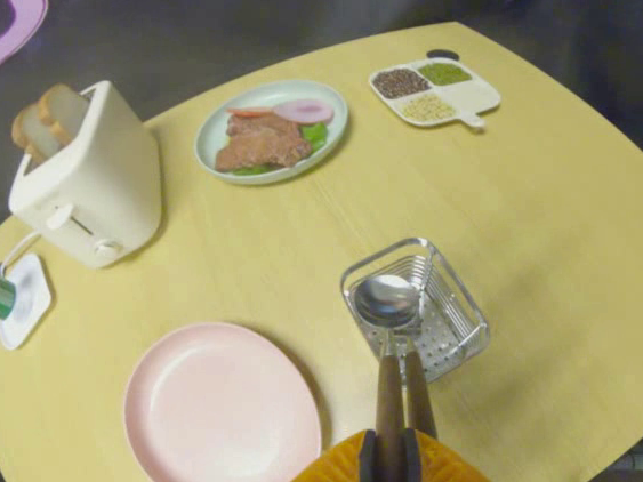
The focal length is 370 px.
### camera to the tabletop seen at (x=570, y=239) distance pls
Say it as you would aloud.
thirty-five centimetres

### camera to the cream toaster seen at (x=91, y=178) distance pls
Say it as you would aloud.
thirty-two centimetres

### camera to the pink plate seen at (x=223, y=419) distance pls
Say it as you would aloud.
thirty-one centimetres

